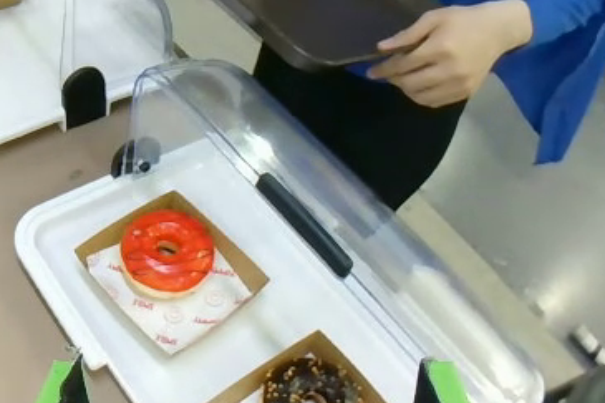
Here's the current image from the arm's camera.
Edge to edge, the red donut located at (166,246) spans 9 centimetres.
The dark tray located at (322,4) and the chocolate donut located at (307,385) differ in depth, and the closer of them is the chocolate donut.
